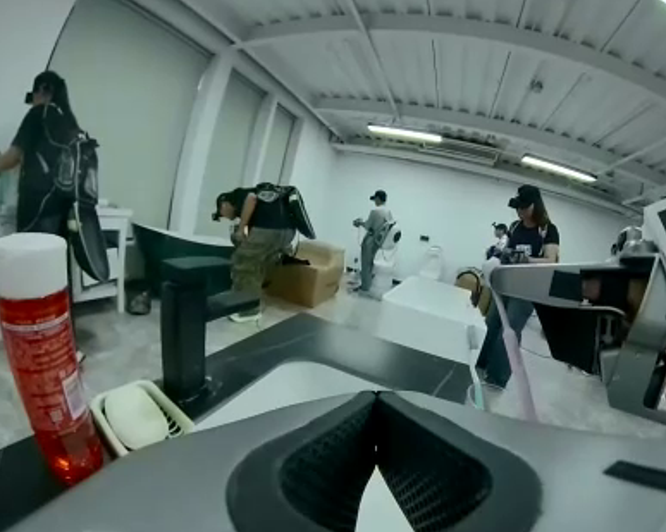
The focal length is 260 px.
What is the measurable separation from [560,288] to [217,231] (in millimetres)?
3664

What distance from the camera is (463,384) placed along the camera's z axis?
46.8 cm

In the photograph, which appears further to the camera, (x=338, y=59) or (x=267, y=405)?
(x=338, y=59)

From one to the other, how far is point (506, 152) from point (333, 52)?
3.037m

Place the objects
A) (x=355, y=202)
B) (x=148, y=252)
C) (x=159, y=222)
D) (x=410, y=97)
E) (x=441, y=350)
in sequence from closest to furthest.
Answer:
(x=441, y=350)
(x=148, y=252)
(x=159, y=222)
(x=410, y=97)
(x=355, y=202)

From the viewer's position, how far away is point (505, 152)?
342.8 centimetres

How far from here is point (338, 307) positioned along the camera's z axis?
3.119 metres

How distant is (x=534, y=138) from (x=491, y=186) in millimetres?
1381

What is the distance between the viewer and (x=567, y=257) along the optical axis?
349.4 cm

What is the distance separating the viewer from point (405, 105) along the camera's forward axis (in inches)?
129.30

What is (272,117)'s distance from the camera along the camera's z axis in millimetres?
3439

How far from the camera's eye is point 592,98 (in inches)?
60.98

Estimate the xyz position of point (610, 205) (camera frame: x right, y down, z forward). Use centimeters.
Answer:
(468.6, -106.1, 289.9)

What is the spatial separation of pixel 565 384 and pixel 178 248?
383.2 centimetres

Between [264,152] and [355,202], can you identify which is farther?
[355,202]

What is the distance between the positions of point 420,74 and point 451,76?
14.40 inches

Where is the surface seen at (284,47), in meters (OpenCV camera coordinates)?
(-0.658, -2.572, 2.564)

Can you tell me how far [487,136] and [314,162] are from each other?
3.053m

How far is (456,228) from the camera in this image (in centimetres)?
423.6

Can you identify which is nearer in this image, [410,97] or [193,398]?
[193,398]

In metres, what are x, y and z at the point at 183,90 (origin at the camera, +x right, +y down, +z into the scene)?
(-1.640, -1.823, 2.317)

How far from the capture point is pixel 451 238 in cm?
428.5

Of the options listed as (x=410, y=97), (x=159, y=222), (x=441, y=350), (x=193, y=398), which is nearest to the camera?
(x=193, y=398)
